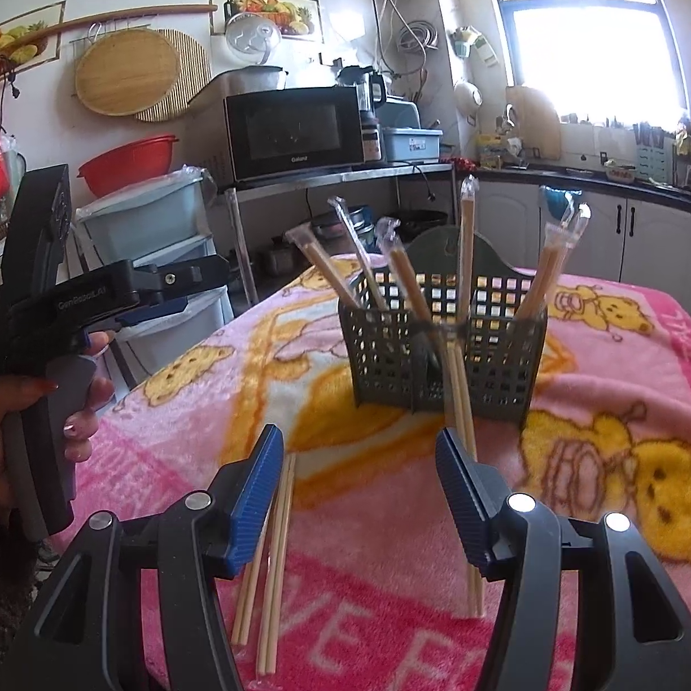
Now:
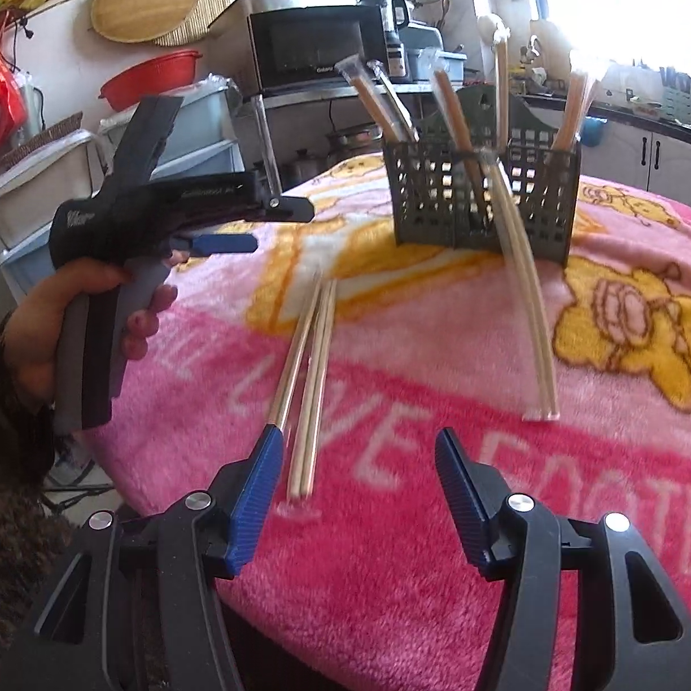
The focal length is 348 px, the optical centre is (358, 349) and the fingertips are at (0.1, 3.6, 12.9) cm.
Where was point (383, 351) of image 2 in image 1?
[334, 547]
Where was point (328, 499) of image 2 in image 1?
[288, 677]
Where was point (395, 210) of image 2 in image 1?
[353, 372]
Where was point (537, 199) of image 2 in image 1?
[498, 360]
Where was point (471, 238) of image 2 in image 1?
[429, 402]
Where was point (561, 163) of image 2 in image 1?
[524, 332]
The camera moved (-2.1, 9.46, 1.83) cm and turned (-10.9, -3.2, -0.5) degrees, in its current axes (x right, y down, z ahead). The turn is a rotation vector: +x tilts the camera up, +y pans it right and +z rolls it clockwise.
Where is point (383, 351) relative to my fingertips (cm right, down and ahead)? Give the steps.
Same point in image 1: (334, 547)
Lens distortion: too large to triangulate
Depth by eye ≈ 22.1 cm
Right of the camera = (x - centre x) × depth / focal length = (383 - 358) × 22.1 / 348 = 1.6 cm
Down from the camera = (y - centre y) × depth / focal length = (351 - 349) × 22.1 / 348 = 0.1 cm
Offset = (right, down, depth) - fingertips = (1.6, 0.1, 22.1) - (0.1, 3.6, 12.9) = (1.5, -3.5, 9.2) cm
Would closing now pinch that exact spot? no
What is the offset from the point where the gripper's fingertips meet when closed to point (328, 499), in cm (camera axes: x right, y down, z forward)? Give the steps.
Same point in image 1: (288, 677)
Lens distortion: too large to triangulate
Depth by eye ≈ 14.8 cm
Right of the camera ≈ -1.4 cm
Down from the camera ≈ 6.9 cm
Offset = (right, down, depth) - fingertips = (-1.4, 6.9, 14.8) - (0.1, 3.6, 12.9) = (-1.5, 3.3, 1.9) cm
Would closing now pinch that exact spot? no
